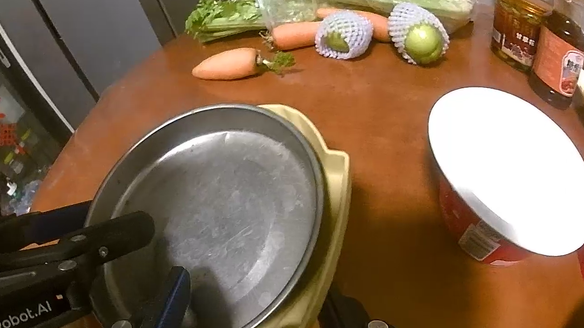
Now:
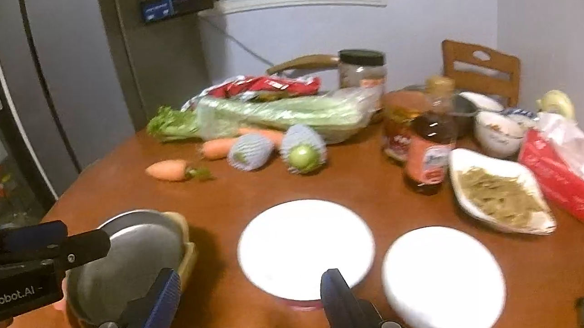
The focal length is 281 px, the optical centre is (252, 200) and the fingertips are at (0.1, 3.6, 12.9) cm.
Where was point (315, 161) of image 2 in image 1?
[439, 47]
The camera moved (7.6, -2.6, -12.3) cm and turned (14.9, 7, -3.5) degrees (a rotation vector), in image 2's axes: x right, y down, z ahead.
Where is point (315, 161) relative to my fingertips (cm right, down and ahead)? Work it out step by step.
Same point in image 1: (439, 47)
Lens distortion: too large to triangulate
Estimated depth ≈ 36.9 cm
Right of the camera ≈ 8.4 cm
Down from the camera ≈ -5.3 cm
From the fingertips = (right, down, depth) − fingertips = (8.4, -5.3, 36.9) − (0.1, 3.6, 12.9) = (8.3, -8.9, 24.0) cm
Between the fingers? no
